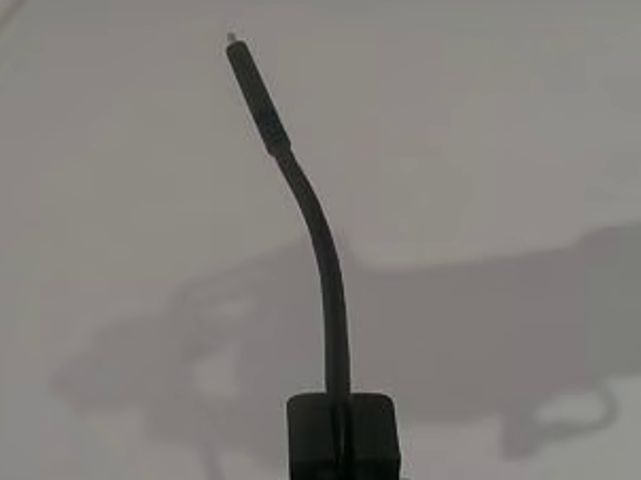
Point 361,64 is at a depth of 19 in.
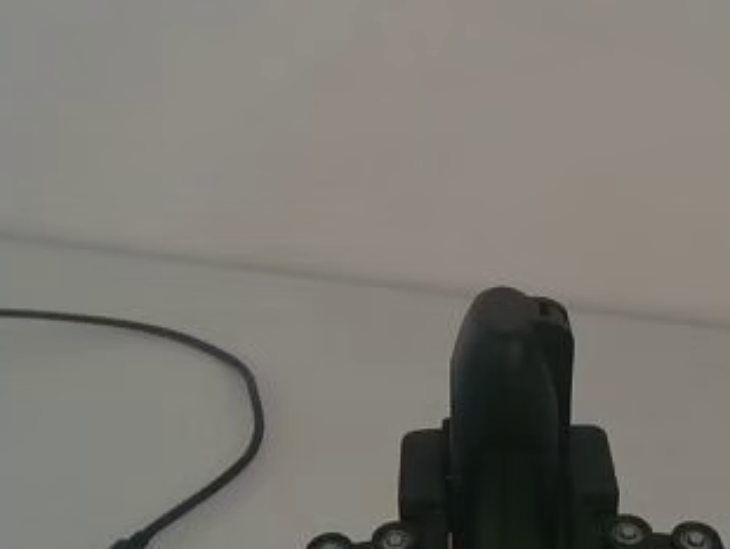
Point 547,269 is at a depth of 21 in.
